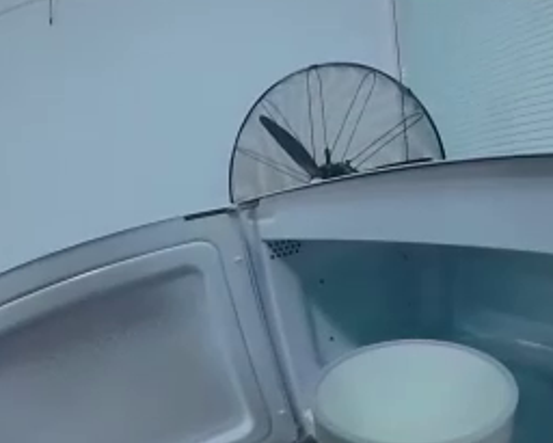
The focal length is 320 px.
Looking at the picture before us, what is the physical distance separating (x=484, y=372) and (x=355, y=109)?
1.046m

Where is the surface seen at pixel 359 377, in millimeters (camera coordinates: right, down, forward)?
(29, 58, 113)

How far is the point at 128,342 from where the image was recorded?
265 mm

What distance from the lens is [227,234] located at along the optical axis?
28.5 cm

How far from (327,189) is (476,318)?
1.066 feet

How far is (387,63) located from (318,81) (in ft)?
1.420

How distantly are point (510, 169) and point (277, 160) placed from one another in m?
1.124

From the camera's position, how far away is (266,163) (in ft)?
4.015

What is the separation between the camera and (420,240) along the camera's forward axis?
13.6 cm

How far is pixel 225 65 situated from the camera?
54.60 inches

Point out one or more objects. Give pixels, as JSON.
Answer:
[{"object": "microwave door", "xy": [76, 390]}, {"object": "white cup", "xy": [415, 411]}]

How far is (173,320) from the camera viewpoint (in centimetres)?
27.8

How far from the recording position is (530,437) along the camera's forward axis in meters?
0.161

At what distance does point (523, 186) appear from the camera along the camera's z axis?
0.091m

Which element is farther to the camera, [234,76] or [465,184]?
[234,76]

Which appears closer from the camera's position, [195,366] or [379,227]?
[379,227]

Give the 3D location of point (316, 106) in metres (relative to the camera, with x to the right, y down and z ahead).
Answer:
(0.111, -0.368, 1.112)

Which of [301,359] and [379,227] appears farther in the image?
[301,359]
